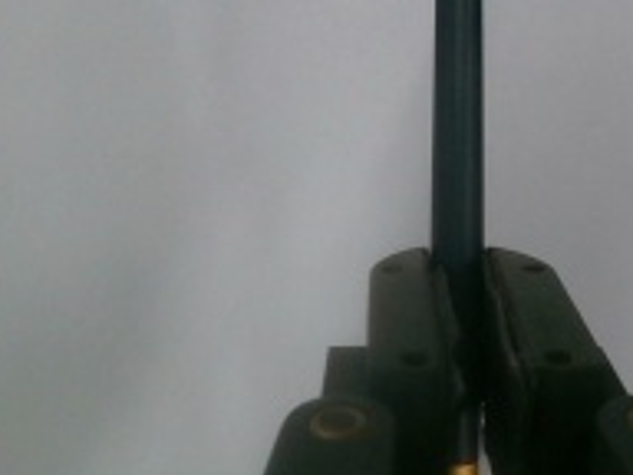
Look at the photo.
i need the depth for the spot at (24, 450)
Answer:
About 6.3 in.
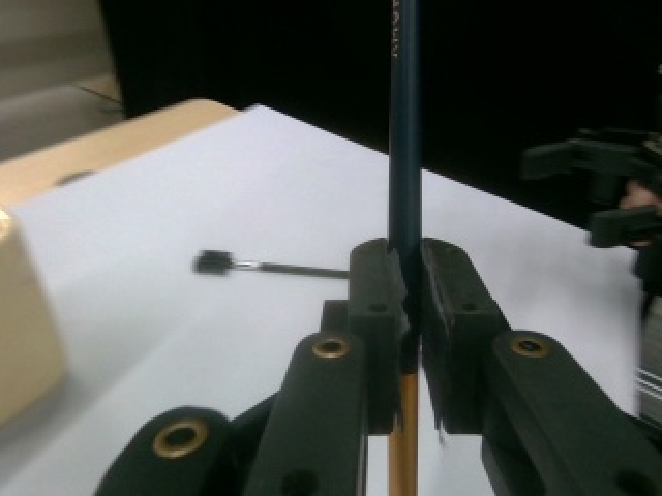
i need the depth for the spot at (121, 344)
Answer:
About 11.5 in.
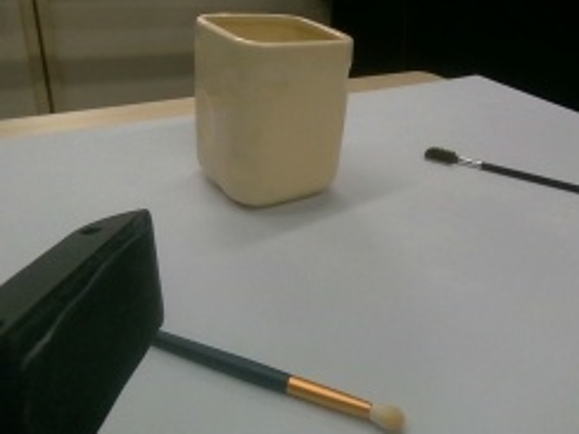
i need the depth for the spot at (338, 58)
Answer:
About 12.2 in.
